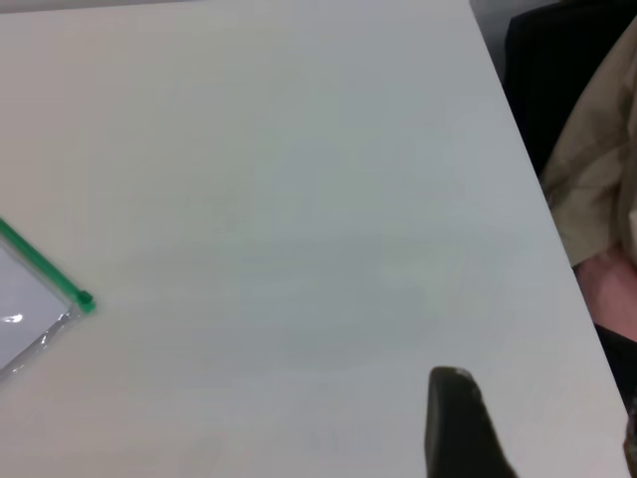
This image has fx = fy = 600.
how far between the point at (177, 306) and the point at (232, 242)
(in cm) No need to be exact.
Approximately 8 cm
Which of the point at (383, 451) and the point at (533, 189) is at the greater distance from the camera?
The point at (533, 189)
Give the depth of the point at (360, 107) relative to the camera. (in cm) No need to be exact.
Approximately 65 cm
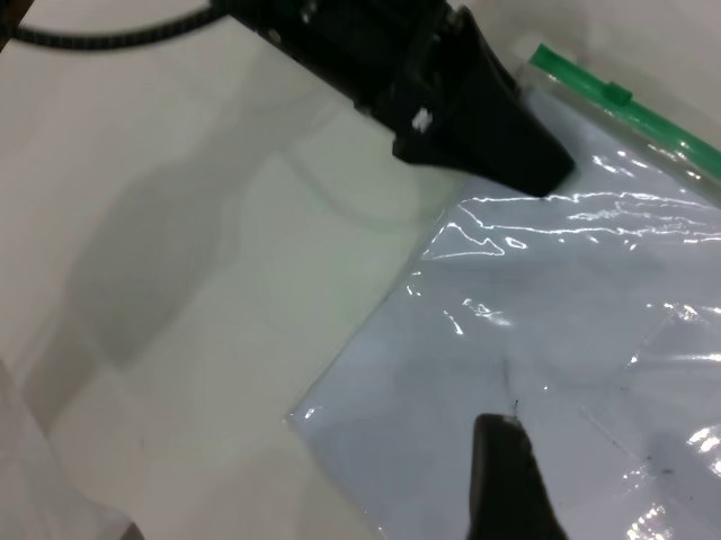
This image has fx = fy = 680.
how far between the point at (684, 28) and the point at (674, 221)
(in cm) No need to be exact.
Approximately 10 cm
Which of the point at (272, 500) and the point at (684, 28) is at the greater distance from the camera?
The point at (272, 500)
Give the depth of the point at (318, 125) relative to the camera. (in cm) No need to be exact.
Approximately 42 cm
